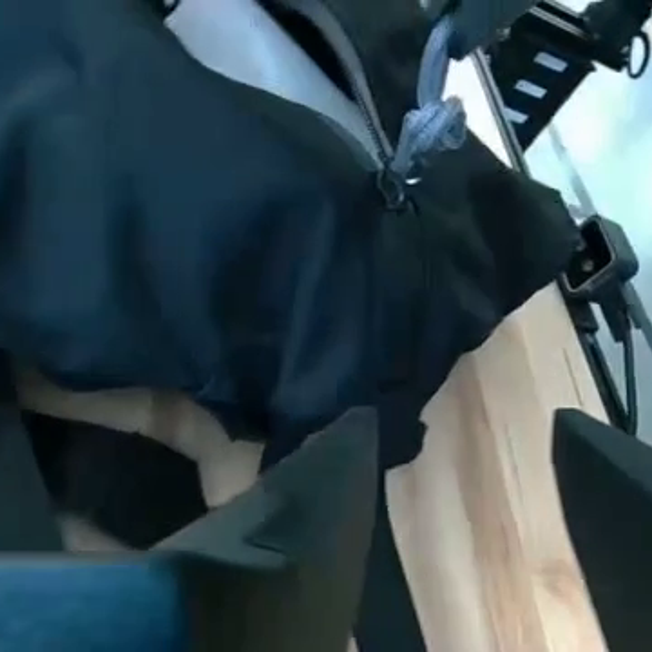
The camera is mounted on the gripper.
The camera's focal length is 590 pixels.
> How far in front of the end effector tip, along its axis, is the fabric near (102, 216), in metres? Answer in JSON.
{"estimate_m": 0.086}
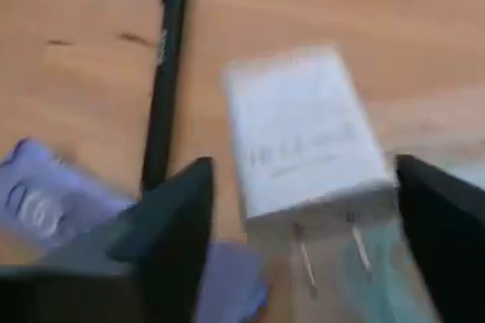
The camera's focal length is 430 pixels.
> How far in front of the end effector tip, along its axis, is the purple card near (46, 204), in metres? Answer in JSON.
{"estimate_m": 0.053}
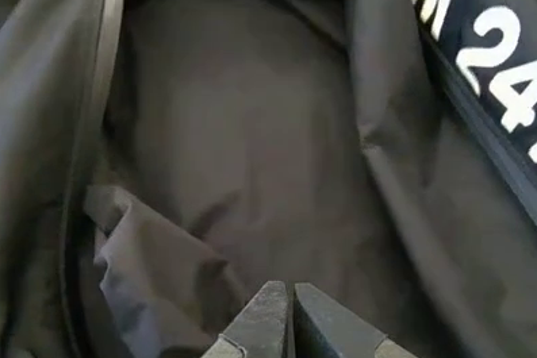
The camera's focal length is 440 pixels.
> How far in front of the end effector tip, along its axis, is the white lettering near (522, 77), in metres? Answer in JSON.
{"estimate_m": 0.090}
